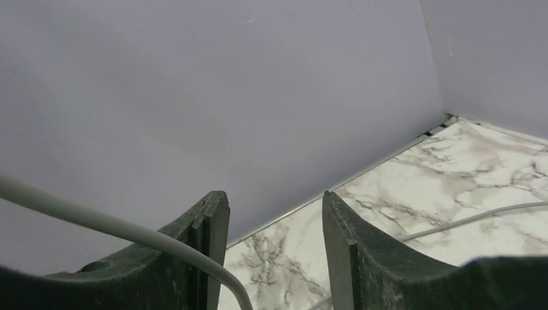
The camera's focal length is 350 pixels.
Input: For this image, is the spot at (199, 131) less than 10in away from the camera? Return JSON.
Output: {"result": false}
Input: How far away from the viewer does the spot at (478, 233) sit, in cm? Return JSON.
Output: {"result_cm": 33.5}
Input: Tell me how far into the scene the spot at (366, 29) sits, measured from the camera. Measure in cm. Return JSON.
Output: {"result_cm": 50.9}
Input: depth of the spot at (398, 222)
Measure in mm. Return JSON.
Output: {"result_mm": 395}
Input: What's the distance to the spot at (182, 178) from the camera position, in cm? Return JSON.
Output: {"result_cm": 50.6}
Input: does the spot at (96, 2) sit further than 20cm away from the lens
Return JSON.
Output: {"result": true}
